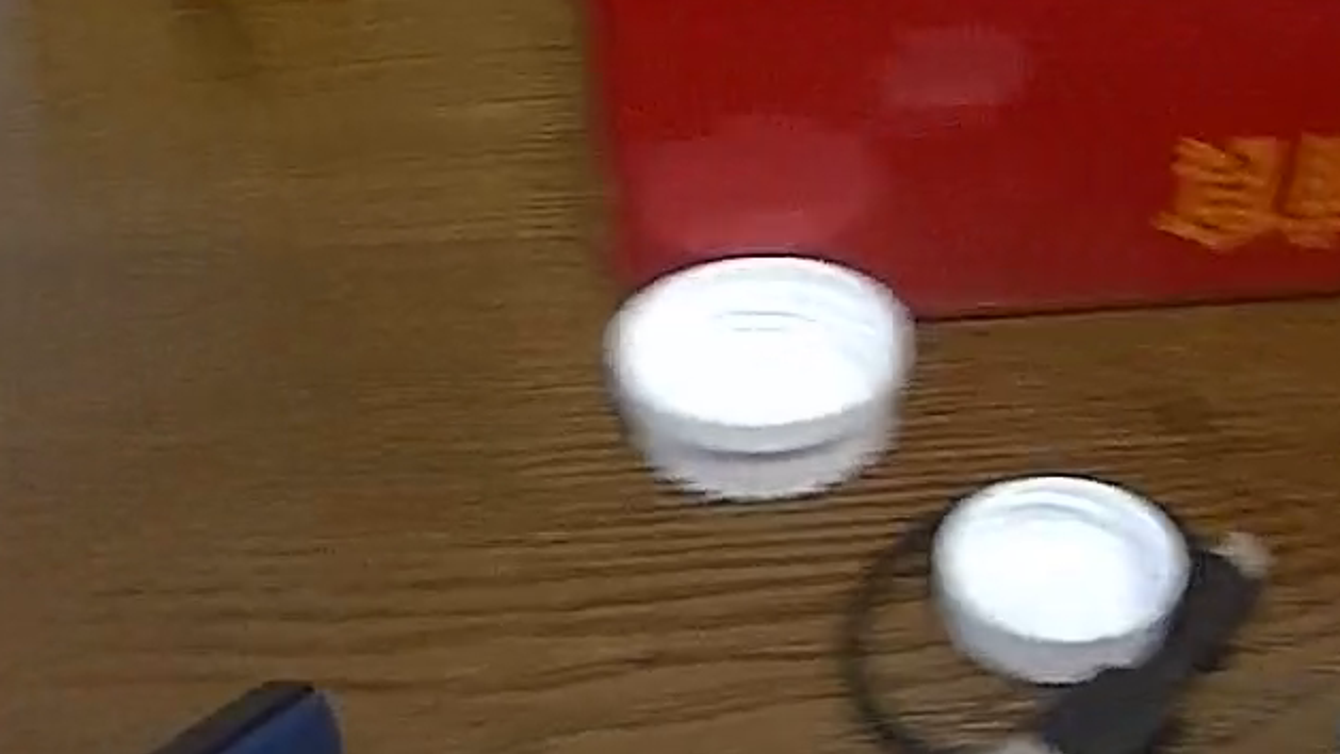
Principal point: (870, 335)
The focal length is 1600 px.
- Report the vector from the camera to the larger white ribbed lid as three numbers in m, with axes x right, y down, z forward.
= [-0.011, 0.010, 0.222]
